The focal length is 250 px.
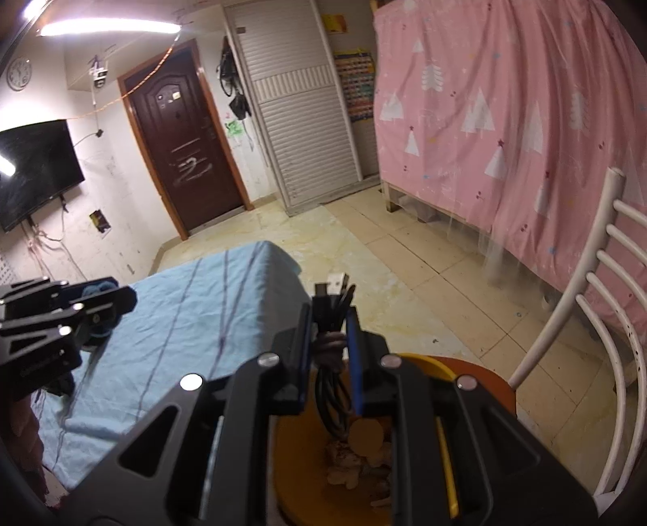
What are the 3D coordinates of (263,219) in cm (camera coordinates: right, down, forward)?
(-61.0, -33.4, 230.0)

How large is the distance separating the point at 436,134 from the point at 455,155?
0.162 m

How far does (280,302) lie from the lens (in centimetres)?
28.3

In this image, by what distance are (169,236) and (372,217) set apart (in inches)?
85.99

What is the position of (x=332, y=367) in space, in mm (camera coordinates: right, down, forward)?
(2, 49, 102)

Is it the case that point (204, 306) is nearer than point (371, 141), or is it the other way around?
point (204, 306)

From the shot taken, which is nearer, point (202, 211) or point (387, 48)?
point (387, 48)

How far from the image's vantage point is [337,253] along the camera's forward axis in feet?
5.178

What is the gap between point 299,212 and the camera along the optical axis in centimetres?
219.2

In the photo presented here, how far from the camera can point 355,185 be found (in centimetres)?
223.9

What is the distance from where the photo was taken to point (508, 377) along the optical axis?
676 millimetres

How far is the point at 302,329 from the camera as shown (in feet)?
0.326

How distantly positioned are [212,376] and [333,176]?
2.126 m

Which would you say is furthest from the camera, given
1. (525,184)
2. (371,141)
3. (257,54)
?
(371,141)

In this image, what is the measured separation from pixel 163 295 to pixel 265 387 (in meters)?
0.313

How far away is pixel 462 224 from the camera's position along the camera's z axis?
1168 mm

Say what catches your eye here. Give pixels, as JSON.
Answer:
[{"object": "yellow bin", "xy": [428, 366]}, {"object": "white chair", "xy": [599, 283]}, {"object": "bundled black USB cable", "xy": [334, 300]}]

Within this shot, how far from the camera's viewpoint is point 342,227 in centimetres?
182.4
